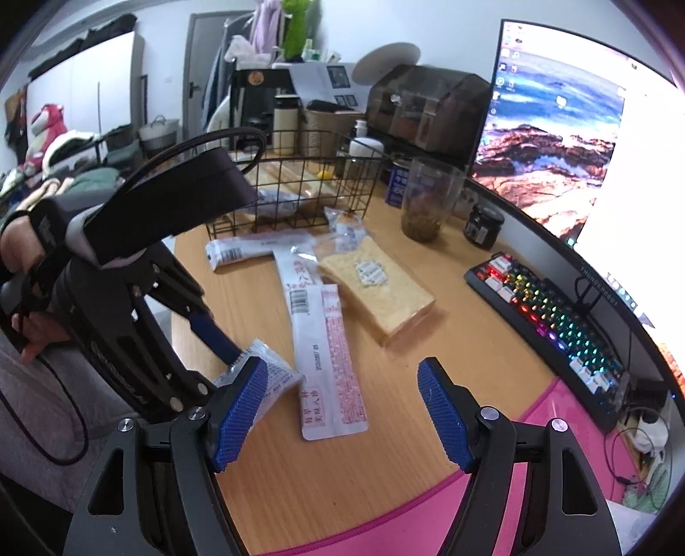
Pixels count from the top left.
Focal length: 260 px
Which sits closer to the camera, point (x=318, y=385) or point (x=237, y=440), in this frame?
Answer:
Point (x=237, y=440) is closest.
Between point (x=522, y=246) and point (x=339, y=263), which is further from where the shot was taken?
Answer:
My answer is point (x=522, y=246).
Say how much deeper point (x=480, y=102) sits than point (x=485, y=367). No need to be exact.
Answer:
by 17 centimetres
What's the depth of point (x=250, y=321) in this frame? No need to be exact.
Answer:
The depth is 25 centimetres.
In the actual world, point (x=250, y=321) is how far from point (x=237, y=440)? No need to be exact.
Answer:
Roughly 18 centimetres in a straight line.
